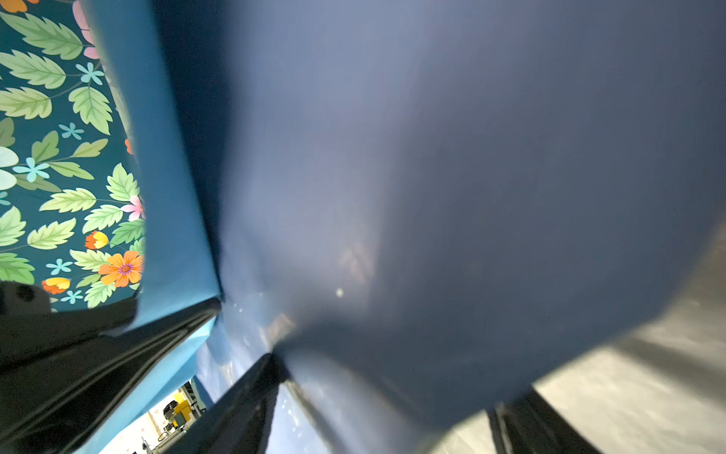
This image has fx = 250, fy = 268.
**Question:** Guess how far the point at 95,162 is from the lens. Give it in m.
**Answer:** 0.497 m.

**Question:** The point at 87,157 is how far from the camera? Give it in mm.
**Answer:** 488 mm.

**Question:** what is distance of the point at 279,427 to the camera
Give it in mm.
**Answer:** 120 mm.

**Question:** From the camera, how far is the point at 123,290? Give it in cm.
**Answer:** 61.3 cm.

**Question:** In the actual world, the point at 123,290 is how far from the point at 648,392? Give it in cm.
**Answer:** 89.5 cm.

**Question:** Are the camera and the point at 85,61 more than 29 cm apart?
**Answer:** Yes.

